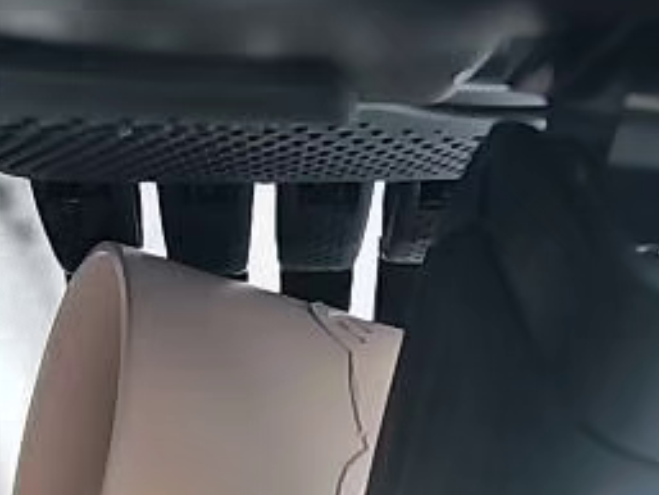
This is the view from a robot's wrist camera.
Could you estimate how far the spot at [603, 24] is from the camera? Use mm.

60 mm, roughly.

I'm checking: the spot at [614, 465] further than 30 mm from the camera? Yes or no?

Yes

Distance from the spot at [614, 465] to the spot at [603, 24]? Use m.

My estimate is 0.034 m.

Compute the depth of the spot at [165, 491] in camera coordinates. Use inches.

The camera is 4.0 in from the spot at [165, 491].

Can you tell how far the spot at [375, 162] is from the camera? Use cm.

Depth: 10.6 cm.

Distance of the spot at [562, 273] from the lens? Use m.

Depth: 0.062 m.

